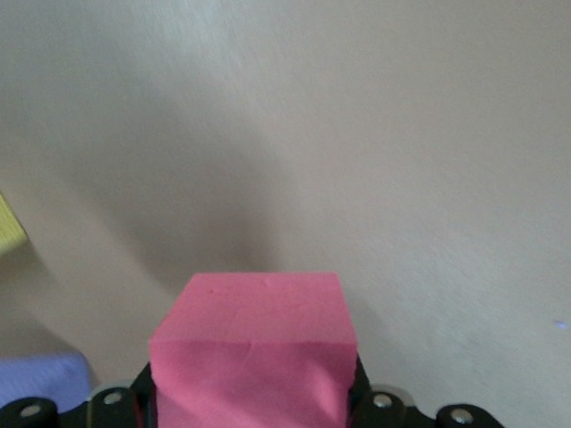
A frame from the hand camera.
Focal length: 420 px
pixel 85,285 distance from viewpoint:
248 mm.
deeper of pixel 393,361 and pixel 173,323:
Pixel 393,361.
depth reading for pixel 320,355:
115 mm.
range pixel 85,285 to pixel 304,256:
130 mm.
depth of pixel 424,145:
234 mm.
